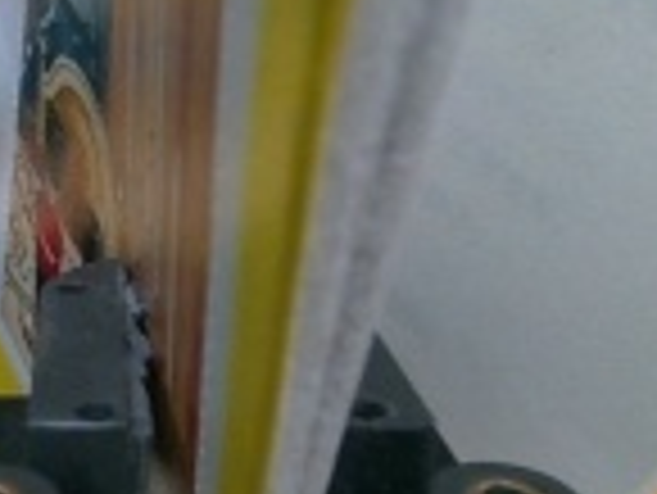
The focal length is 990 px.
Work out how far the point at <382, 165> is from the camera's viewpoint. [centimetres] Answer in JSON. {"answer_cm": 6}
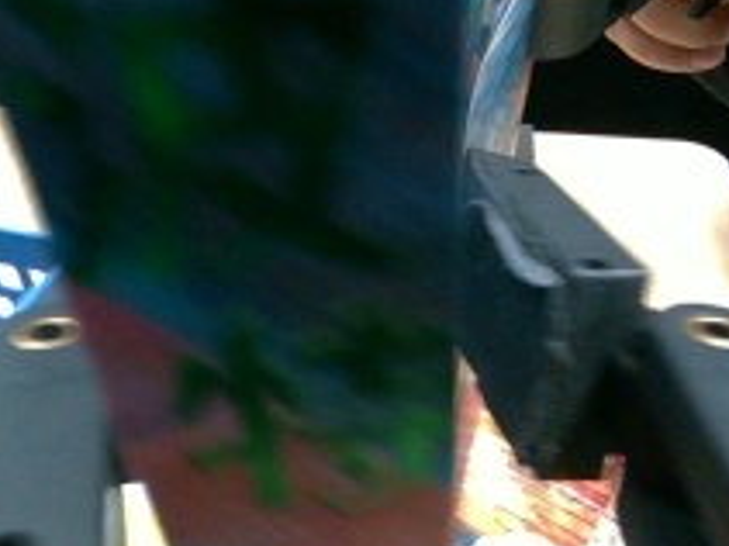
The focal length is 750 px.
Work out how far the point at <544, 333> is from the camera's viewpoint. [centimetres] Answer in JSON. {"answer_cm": 8}
